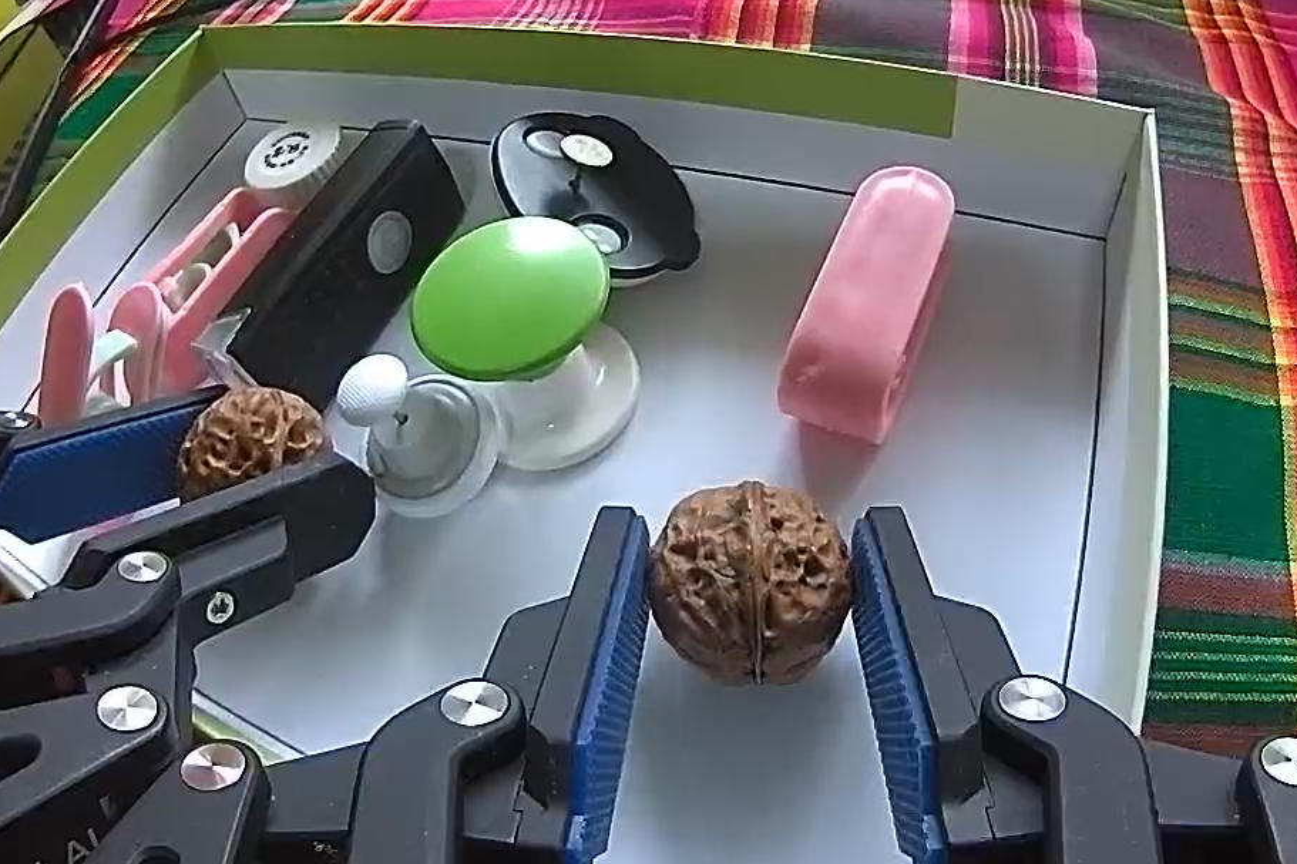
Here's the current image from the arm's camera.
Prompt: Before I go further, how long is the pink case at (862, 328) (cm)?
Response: 4.8cm.

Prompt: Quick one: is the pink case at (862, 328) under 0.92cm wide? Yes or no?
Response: No.

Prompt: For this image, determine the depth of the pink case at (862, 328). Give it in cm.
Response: 13.7cm.

